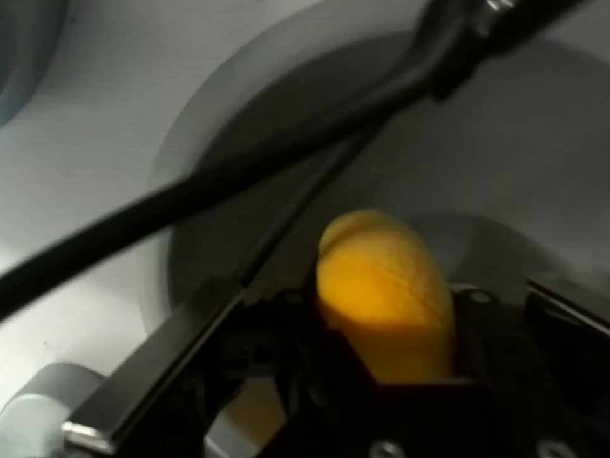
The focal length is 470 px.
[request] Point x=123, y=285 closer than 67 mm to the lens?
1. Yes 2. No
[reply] 2
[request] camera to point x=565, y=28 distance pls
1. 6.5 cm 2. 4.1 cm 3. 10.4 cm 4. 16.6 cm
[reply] 3
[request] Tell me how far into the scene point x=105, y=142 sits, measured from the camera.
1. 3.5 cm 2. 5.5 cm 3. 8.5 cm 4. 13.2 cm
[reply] 4
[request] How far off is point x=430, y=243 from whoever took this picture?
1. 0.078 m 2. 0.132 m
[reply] 2
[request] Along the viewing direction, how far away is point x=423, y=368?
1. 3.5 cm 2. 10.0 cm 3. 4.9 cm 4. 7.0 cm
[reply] 2
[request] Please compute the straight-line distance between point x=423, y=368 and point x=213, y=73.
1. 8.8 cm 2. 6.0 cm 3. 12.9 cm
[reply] 1
